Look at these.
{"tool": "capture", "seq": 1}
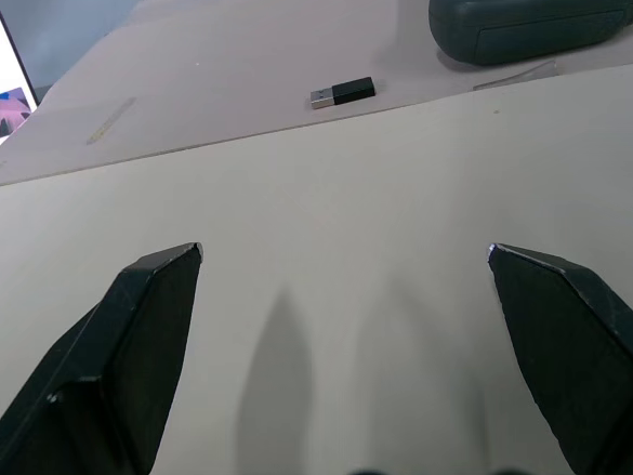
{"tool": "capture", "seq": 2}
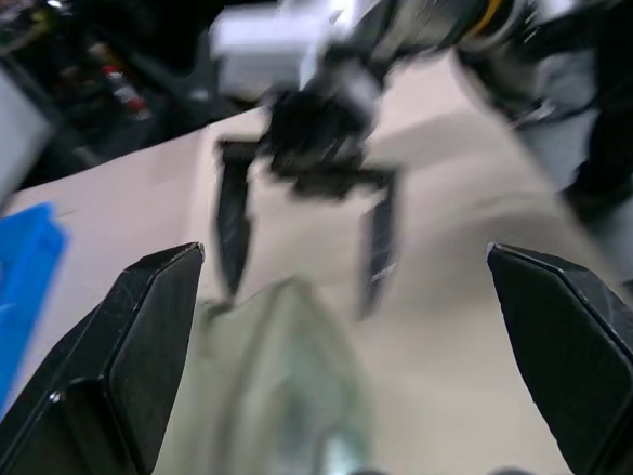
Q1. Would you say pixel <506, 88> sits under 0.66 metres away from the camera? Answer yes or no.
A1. yes

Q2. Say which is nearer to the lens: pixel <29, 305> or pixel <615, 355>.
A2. Pixel <615, 355> is nearer the lens.

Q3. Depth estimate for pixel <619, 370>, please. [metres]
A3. Around 0.062 metres.

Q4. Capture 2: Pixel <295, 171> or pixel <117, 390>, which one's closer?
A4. Pixel <117, 390> is closer to the camera.

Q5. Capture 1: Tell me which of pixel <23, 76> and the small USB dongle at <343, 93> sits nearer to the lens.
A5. It looks like the small USB dongle at <343, 93> is nearer.

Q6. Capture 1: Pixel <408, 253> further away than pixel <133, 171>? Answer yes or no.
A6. no

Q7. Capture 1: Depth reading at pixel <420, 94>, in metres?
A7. 0.223 metres.

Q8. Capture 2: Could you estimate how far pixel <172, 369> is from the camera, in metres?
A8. Looks like 0.082 metres.

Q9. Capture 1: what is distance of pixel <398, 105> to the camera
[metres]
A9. It's roughly 0.221 metres from the lens.

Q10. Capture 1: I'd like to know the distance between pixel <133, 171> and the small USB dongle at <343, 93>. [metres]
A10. Somewhere around 0.126 metres.

